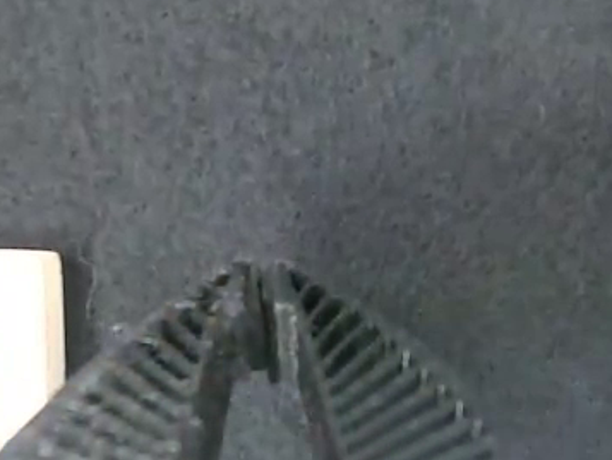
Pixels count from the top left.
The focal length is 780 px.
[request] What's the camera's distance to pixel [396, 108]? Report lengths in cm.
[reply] Approx. 13.2 centimetres.
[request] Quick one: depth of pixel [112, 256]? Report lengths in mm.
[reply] Approx. 139 millimetres.
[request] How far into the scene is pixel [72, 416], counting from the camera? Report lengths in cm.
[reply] Approx. 9.3 centimetres.
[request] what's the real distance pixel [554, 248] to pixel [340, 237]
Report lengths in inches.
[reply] Approx. 1.5 inches.
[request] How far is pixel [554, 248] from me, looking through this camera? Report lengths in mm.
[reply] Approx. 134 millimetres.
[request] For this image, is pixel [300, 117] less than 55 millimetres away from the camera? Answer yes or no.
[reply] No.
